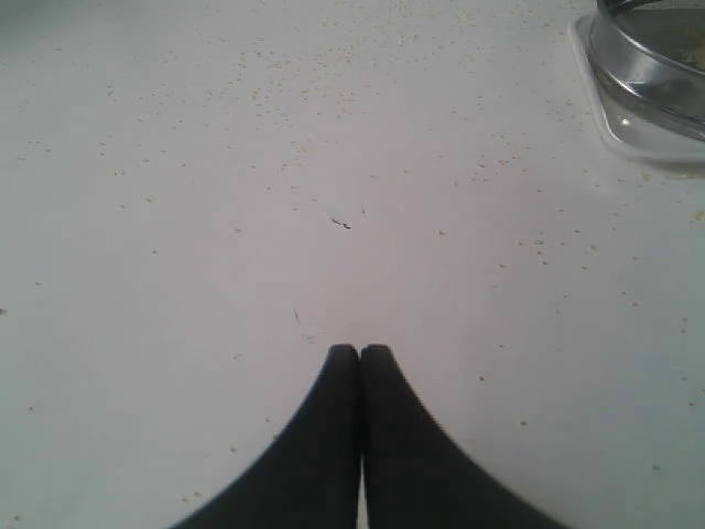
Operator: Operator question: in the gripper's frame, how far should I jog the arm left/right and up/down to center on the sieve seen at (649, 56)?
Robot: right 7.1 in / up 2.3 in
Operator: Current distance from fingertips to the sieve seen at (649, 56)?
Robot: 12.5 in
